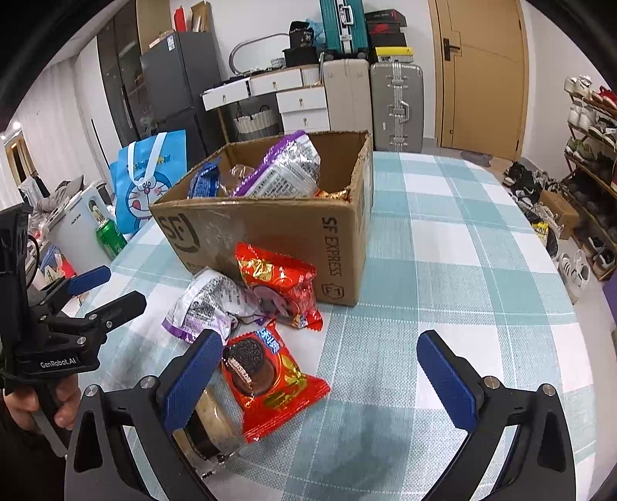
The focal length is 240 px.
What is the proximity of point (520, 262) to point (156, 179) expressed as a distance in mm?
760

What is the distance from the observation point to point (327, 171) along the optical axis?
27.9cm

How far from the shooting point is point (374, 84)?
1206 millimetres

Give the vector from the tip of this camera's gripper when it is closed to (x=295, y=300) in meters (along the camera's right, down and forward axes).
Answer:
(-0.018, -0.012, 0.037)

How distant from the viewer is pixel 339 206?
131 millimetres

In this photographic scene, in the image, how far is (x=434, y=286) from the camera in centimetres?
20.6

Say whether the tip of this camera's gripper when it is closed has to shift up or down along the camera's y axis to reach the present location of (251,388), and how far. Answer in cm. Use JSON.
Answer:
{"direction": "down", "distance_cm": 4.2}

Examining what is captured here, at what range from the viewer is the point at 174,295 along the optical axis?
0.740ft

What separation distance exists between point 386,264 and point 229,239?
0.152 meters

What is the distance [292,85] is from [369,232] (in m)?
1.667

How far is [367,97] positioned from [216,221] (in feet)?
5.381

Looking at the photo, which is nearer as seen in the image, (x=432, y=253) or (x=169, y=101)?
(x=432, y=253)

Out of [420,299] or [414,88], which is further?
[414,88]

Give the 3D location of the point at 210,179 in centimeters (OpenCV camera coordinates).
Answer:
(-10.4, -8.3, 19.9)

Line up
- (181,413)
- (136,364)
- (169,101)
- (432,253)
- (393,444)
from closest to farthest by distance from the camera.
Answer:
1. (181,413)
2. (393,444)
3. (136,364)
4. (432,253)
5. (169,101)

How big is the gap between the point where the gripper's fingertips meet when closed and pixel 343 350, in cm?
5.7

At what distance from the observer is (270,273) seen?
0.530 feet

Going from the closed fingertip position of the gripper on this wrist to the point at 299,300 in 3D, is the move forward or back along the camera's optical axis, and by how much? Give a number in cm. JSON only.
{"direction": "forward", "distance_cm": 3.7}

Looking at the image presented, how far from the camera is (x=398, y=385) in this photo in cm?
14.8

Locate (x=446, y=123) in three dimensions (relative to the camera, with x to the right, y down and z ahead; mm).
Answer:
(1173, -1322, 1653)

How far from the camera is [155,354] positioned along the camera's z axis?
17.3 cm

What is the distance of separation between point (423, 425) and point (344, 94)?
5.769 ft

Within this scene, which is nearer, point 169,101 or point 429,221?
point 429,221

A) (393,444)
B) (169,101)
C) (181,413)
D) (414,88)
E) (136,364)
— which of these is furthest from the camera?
(169,101)

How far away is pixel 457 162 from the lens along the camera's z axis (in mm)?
419

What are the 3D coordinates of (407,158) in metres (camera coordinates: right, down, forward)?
(0.187, -0.231, 0.441)

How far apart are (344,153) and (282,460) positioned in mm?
300
